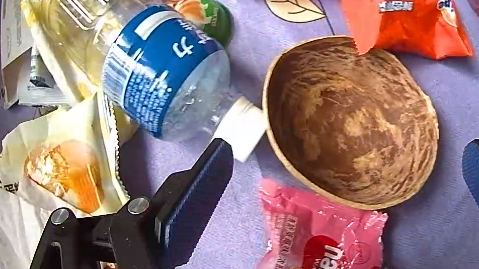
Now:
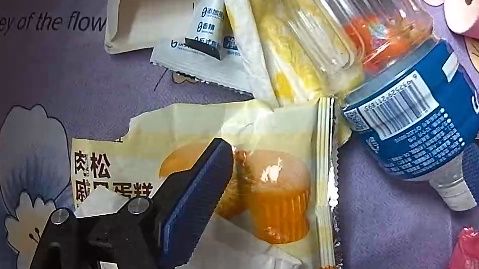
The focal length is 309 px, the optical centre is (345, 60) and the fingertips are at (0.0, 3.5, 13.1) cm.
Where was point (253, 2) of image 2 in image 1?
[54, 39]
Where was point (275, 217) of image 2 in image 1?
[82, 191]
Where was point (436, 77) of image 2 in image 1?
[131, 40]
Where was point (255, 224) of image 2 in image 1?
[75, 199]
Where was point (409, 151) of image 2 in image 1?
[137, 111]
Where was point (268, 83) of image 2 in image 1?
[70, 92]
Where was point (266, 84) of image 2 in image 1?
[69, 92]
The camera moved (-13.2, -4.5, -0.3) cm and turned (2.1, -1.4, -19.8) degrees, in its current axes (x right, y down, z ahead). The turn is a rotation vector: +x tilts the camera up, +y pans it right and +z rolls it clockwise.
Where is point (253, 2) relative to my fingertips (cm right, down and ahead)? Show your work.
Match in image 1: (54, 39)
Lens distortion: too large to triangulate
Estimated depth: about 14.3 cm
Right of the camera: about -4.4 cm
Down from the camera: about -2.8 cm
From the fingertips = (right, down, depth) - fingertips = (-4.4, -2.8, 14.3) - (0.0, 3.5, 13.1) = (-4.4, -6.3, 1.2) cm
Between the fingers? no
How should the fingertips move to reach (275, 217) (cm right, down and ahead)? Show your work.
Match in image 1: (82, 191)
Lens distortion: too large to triangulate
Estimated depth: about 11.9 cm
Right of the camera: about -3.0 cm
Down from the camera: about 6.8 cm
From the fingertips = (right, down, depth) - fingertips = (-3.0, 6.8, 11.9) - (0.0, 3.5, 13.1) = (-3.0, 3.3, -1.2) cm
Between the fingers? no
